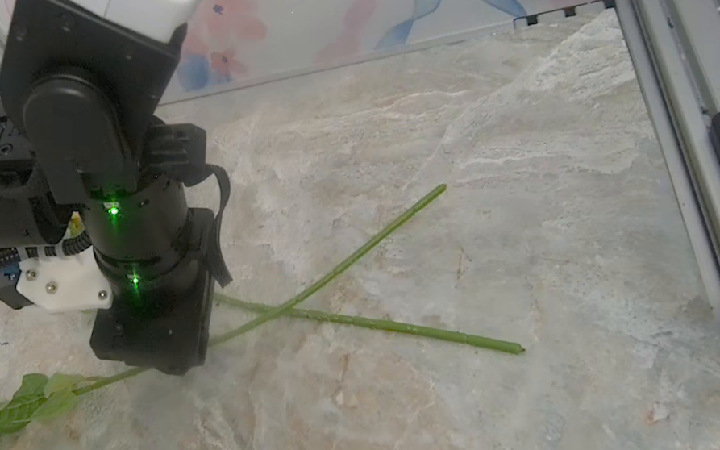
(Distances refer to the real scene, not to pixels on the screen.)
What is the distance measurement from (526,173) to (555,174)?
1.8cm

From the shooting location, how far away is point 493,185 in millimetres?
459

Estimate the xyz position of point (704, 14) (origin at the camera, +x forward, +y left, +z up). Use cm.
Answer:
(51.3, -25.0, 15.4)

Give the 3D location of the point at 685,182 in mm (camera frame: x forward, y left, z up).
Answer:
(429, -198, 27)

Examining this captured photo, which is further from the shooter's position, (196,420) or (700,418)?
(196,420)

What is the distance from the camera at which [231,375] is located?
0.405m

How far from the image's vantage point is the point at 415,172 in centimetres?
48.2

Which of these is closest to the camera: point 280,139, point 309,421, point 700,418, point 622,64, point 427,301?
point 700,418

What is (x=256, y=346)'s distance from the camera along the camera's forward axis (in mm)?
417

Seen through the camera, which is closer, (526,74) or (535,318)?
(535,318)

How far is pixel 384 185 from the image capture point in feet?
1.579

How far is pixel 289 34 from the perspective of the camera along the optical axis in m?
0.648

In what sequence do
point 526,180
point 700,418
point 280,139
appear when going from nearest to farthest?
1. point 700,418
2. point 526,180
3. point 280,139

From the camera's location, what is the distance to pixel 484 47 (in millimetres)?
550

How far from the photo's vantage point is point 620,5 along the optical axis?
0.544m

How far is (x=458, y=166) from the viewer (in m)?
0.477

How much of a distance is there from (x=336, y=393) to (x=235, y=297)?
0.112 metres

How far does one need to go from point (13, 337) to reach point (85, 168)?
379mm

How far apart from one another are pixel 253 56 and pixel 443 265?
38.4 centimetres

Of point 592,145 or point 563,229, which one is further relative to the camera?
point 592,145

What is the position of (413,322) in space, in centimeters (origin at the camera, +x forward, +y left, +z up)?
(40.6, -3.1, -6.3)

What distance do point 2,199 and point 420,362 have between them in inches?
10.91

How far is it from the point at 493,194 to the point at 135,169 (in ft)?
0.989
